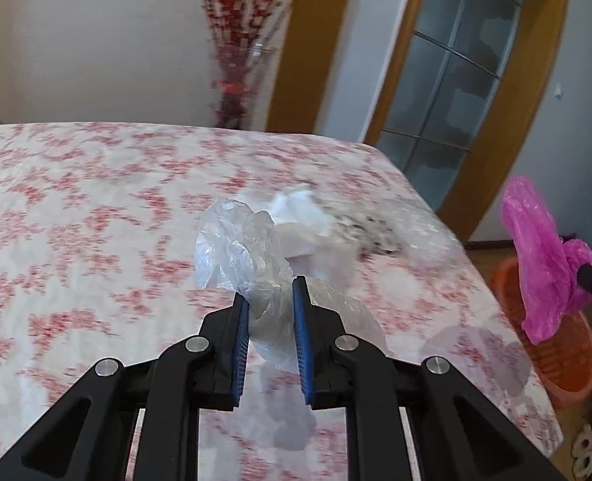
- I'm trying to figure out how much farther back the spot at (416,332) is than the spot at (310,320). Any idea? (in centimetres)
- 16.3cm
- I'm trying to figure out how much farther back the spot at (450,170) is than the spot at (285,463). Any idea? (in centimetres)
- 152.2cm
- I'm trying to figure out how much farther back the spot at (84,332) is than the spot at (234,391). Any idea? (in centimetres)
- 10.4cm
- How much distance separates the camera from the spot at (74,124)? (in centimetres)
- 37.6cm
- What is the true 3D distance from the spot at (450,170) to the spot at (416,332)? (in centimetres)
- 173.7cm
